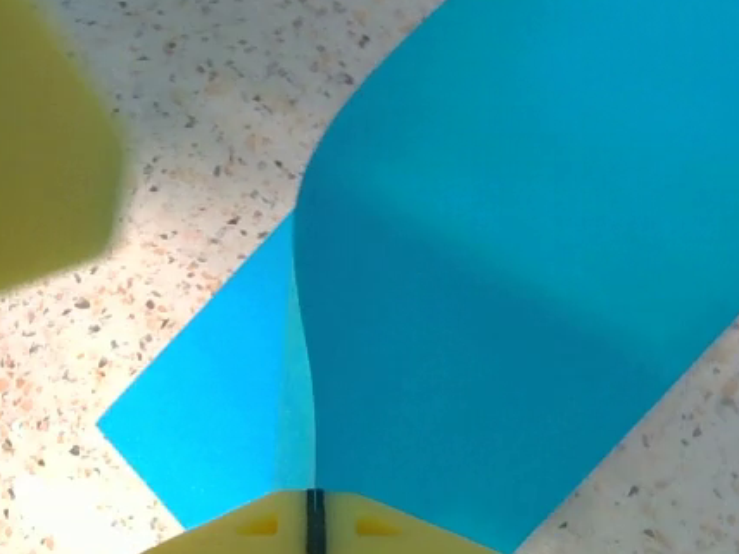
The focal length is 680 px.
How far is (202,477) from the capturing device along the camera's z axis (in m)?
0.17

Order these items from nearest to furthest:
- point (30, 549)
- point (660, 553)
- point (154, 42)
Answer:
1. point (660, 553)
2. point (30, 549)
3. point (154, 42)

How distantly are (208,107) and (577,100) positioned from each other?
0.321ft

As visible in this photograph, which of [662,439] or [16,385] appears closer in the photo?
[662,439]

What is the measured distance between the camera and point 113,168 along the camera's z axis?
76 mm

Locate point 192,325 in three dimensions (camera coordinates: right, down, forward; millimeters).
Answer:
(-47, 13, 176)

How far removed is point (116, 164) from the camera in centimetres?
7.7

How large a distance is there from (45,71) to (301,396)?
11.9cm

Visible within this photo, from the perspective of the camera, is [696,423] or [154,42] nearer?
[696,423]

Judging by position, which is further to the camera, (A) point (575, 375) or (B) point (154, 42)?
(B) point (154, 42)

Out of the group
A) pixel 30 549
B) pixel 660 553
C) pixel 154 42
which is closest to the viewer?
pixel 660 553

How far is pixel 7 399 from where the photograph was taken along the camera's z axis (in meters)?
0.18

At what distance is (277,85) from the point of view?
0.18 m

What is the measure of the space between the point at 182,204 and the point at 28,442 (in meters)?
0.08

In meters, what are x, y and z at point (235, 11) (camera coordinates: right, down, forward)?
(-0.039, -0.076, 0.191)

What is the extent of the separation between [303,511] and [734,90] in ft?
0.48

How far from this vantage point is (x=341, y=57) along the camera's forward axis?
0.602 ft

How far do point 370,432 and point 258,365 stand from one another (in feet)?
0.11

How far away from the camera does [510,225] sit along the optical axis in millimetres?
168

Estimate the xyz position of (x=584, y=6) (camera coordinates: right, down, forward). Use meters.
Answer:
(0.054, -0.069, 0.176)

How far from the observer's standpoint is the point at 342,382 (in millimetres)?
166

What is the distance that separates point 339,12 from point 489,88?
1.86 inches

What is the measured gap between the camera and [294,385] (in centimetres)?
16.8
